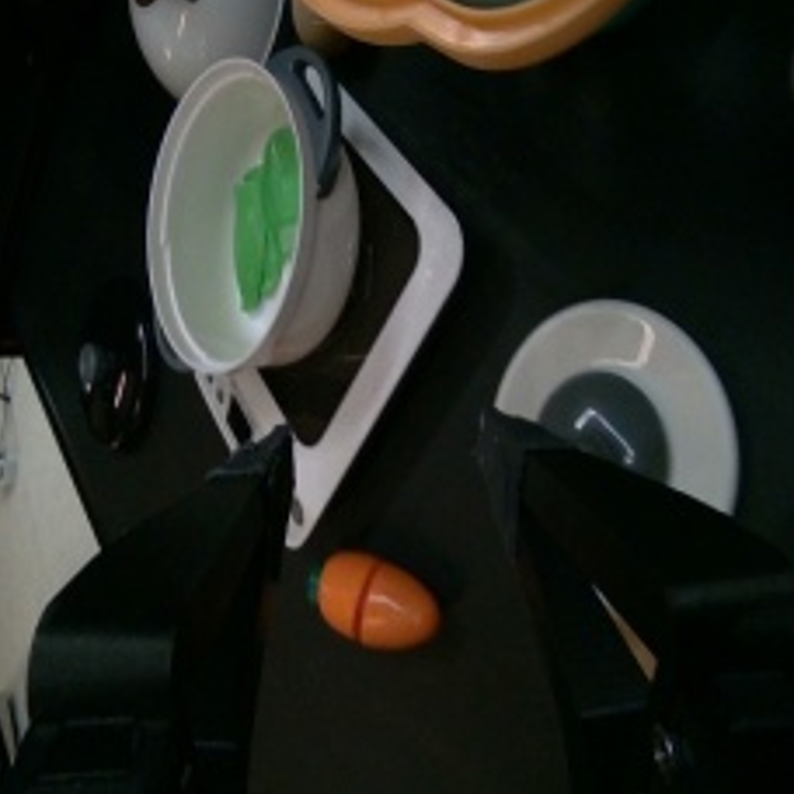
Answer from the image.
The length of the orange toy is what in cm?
I'd guess 6.7 cm.

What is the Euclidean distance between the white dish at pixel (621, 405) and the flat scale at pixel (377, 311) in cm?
About 11.7 cm, straight-line.

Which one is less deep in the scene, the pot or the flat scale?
Closer: the flat scale

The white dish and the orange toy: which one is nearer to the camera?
The white dish is nearer.

